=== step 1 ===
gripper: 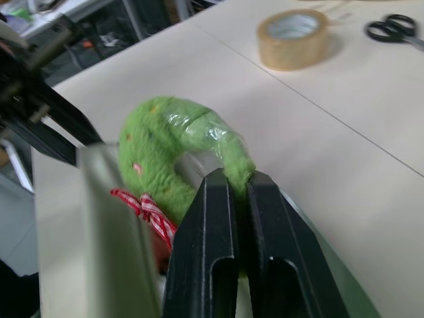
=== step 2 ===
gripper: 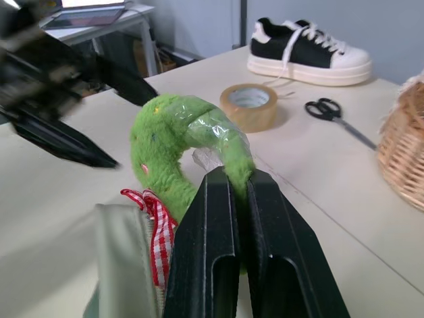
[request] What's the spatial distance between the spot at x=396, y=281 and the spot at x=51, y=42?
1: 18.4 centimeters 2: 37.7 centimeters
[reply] 2
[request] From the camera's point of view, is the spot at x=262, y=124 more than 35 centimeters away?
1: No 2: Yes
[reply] 2
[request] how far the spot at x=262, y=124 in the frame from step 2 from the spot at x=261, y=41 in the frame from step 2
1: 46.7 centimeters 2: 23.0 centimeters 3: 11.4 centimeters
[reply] 2
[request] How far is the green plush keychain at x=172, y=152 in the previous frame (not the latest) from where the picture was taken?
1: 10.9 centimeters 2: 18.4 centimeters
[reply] 1
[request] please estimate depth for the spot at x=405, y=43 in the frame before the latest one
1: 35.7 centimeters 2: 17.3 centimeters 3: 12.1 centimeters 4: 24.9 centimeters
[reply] 1
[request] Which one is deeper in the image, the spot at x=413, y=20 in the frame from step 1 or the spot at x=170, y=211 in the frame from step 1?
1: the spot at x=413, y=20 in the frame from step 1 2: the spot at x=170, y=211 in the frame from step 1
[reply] 1
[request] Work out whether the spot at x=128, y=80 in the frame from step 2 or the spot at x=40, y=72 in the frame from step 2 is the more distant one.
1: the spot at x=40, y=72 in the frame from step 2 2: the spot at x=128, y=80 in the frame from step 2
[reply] 2
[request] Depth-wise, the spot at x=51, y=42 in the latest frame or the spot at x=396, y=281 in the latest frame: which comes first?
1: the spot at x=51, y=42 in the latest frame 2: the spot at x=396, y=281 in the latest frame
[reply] 1
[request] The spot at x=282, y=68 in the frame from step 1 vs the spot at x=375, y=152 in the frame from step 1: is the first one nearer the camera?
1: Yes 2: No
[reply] 2
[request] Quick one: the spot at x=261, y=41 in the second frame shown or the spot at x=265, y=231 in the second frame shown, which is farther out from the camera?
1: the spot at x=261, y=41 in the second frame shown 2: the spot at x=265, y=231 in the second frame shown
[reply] 1
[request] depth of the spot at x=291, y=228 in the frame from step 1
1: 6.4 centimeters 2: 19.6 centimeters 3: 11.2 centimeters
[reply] 1
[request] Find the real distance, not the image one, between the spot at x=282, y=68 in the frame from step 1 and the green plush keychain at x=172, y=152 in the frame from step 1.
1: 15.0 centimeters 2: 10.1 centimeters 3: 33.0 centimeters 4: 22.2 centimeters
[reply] 3
